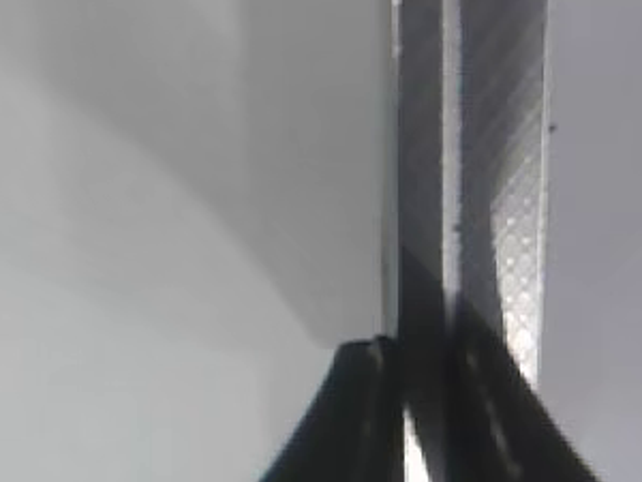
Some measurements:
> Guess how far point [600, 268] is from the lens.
I'd say 4.8 inches.
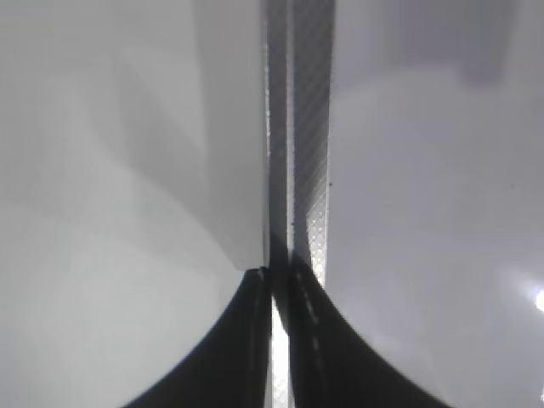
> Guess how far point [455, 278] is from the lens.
I'd say 5.2 inches.
